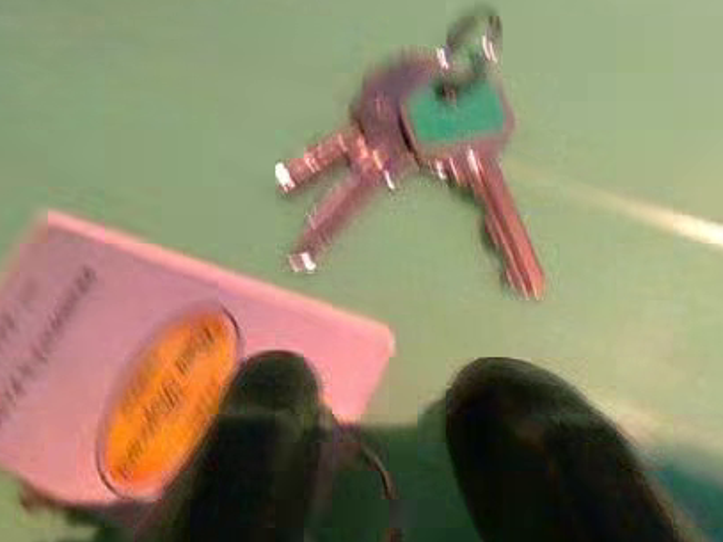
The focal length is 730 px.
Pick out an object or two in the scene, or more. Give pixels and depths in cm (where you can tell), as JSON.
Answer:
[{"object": "thin ring", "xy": [359, 505]}, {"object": "pale pink tag", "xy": [119, 372], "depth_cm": 12.6}]

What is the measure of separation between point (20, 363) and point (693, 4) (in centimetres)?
15.1

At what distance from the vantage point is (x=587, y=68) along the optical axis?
14.8cm

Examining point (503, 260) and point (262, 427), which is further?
point (503, 260)

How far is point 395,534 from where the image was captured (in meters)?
0.10

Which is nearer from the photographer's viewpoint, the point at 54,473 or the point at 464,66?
the point at 54,473

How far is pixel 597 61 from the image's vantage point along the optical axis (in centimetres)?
14.9

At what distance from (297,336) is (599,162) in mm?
65

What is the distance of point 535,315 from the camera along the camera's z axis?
0.13 metres

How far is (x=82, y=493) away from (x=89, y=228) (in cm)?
5.4

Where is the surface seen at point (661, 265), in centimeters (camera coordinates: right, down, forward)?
(5.3, -0.1, 13.0)

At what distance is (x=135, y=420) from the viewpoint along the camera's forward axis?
0.12m

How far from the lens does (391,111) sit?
149 millimetres

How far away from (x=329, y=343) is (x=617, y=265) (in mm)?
53

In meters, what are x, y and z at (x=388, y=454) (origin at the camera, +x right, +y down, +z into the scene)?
(0.004, 0.030, 0.116)

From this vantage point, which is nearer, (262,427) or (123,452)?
(262,427)

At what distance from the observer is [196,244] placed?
14.0cm

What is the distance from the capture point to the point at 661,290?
0.13 m
